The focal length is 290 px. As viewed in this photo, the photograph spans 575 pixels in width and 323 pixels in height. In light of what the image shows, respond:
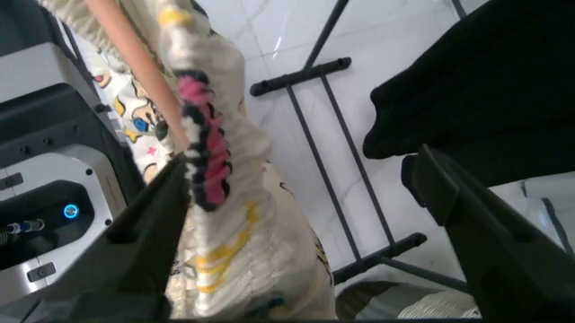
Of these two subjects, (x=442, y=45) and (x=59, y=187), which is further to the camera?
(x=442, y=45)

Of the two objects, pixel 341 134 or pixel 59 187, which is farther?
pixel 341 134

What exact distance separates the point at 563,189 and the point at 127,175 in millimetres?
1432

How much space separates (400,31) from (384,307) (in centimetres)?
106.1

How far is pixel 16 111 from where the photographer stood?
12.50 inches

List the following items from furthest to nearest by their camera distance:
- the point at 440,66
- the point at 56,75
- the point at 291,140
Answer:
the point at 291,140
the point at 440,66
the point at 56,75

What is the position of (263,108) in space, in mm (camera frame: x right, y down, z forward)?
(-79, -193, 1058)

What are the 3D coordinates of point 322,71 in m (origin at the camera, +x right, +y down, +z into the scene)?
(0.141, -0.338, 1.093)

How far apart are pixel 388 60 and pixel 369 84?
0.14 m

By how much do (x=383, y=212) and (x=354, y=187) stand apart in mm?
143

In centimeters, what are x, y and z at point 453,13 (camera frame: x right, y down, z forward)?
(74.3, -65.2, 127.1)

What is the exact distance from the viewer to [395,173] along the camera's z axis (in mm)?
1112

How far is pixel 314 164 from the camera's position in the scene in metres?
1.06

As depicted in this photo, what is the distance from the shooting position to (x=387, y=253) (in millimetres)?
1033

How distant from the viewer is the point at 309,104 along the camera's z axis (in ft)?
3.58

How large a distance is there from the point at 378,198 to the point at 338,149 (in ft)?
0.78

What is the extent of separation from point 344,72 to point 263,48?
32.6 centimetres

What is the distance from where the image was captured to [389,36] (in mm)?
1205

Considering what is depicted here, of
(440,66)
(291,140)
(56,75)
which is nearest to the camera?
(56,75)

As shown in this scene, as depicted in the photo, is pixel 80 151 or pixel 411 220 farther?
pixel 411 220

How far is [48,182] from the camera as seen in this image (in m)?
0.32

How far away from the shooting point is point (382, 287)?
884 millimetres

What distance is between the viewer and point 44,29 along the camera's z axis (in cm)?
32.3
